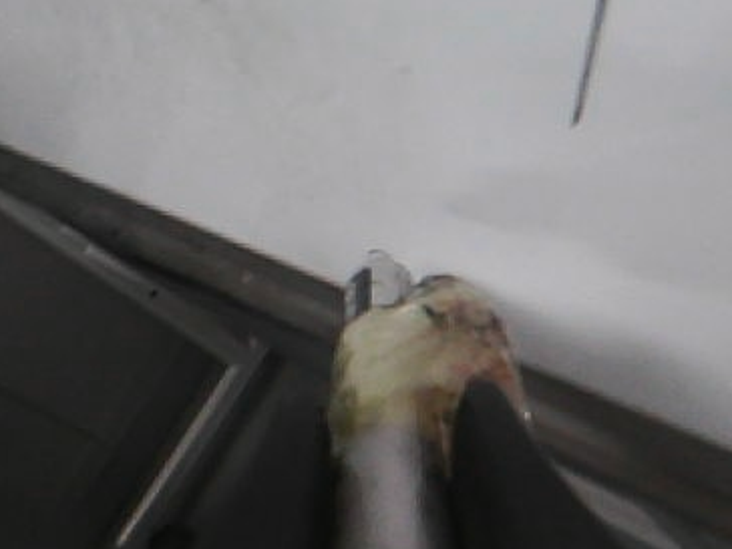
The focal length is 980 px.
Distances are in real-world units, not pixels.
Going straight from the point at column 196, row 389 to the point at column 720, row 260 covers 1279 mm.
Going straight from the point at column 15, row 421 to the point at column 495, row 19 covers 1159 mm.
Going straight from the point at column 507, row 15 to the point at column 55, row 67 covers 208 mm.
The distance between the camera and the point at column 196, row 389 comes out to 1416 mm.
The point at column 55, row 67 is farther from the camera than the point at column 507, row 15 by 152 mm.
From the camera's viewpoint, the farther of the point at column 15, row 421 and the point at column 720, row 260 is the point at column 15, row 421.
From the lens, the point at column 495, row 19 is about 203 mm away.
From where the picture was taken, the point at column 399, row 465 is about 101 mm away.
